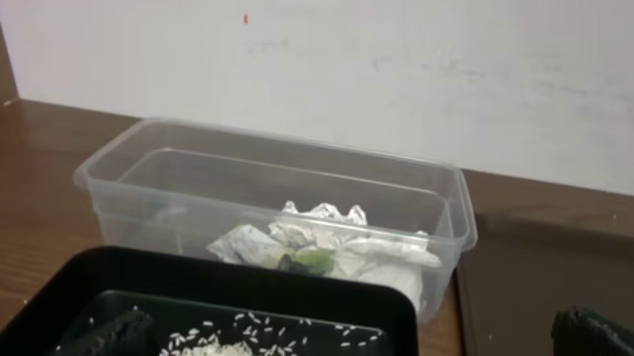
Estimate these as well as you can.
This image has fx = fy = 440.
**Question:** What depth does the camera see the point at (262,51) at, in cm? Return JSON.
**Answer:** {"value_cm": 60.2}

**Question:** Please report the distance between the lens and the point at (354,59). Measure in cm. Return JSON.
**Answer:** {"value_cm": 58.6}

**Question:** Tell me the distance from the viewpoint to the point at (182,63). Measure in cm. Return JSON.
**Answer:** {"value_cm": 63.2}

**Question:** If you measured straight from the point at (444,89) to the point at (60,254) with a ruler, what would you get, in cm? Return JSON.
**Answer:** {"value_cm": 48.0}

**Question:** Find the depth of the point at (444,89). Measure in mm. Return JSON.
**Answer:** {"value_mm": 582}

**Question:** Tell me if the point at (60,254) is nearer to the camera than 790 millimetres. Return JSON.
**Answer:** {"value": true}

